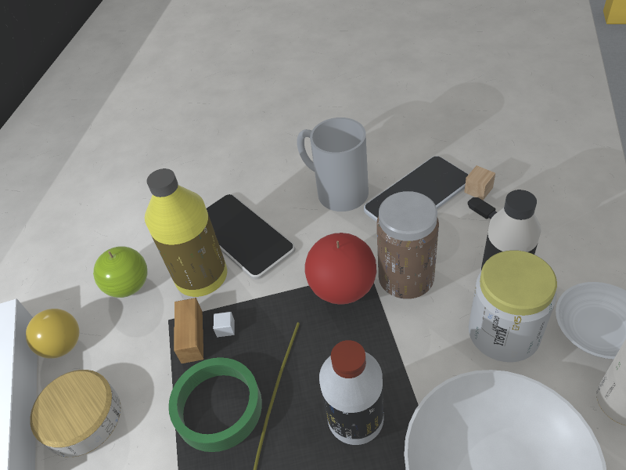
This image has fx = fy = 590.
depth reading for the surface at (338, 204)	78 centimeters
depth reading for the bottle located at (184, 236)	64 centimeters
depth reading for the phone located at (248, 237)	77 centimeters
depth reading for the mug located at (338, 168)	73 centimeters
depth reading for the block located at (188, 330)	65 centimeters
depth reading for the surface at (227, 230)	78 centimeters
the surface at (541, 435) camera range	56 centimeters
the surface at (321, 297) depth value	66 centimeters
